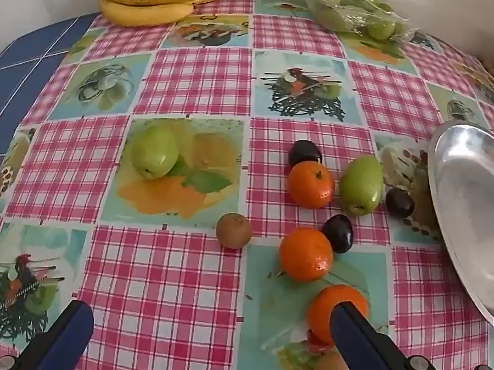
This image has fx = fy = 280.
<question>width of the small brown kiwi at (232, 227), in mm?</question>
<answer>24 mm</answer>
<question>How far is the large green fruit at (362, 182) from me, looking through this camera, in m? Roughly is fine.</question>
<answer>0.18 m</answer>
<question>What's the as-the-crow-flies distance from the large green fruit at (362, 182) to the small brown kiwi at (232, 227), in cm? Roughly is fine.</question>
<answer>10 cm</answer>
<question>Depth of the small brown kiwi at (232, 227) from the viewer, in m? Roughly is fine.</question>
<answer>0.19 m</answer>
